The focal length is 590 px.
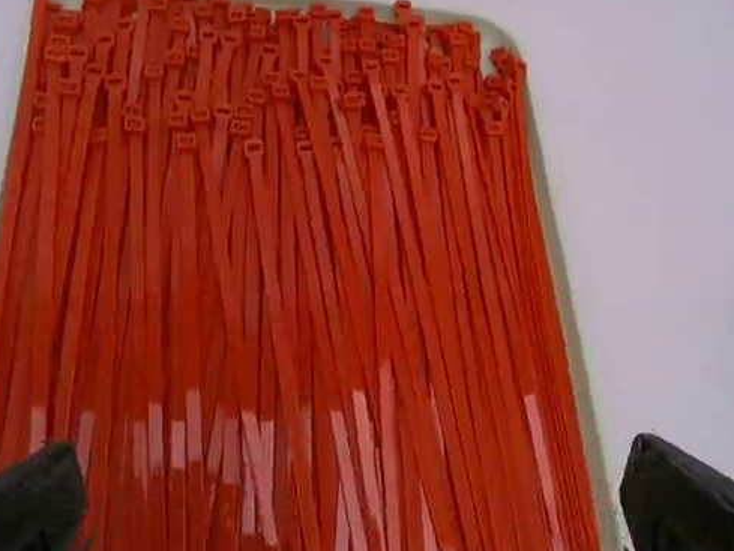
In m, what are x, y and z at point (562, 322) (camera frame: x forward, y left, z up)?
(0.287, -0.094, -0.022)

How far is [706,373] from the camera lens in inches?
11.97

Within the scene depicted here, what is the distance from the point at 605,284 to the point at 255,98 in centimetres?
20.4

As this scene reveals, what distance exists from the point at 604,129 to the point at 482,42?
0.292 ft

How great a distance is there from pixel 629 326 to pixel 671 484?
24.0 centimetres

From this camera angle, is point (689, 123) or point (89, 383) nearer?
point (89, 383)

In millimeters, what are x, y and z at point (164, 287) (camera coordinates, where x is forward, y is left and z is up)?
(248, 87, -5)

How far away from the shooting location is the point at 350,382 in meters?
0.25

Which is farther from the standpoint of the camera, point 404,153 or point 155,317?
point 404,153

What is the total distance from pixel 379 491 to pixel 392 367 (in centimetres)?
5.1

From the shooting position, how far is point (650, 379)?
0.30 meters

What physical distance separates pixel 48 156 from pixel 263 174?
0.307ft

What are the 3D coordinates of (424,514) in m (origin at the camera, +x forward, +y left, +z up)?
(0.241, -0.023, -0.097)

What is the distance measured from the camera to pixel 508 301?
11.12 inches

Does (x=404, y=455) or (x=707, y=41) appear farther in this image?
(x=707, y=41)

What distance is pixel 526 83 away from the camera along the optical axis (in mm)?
333

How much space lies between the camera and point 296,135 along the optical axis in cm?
28.5

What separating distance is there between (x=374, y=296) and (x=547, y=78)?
188 mm

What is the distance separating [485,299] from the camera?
0.28 metres

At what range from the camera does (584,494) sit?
260mm

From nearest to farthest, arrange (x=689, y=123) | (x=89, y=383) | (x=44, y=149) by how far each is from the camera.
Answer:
(x=89, y=383)
(x=44, y=149)
(x=689, y=123)

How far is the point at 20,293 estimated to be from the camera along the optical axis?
23.1 centimetres

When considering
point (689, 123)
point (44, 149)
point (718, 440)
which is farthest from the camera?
point (689, 123)
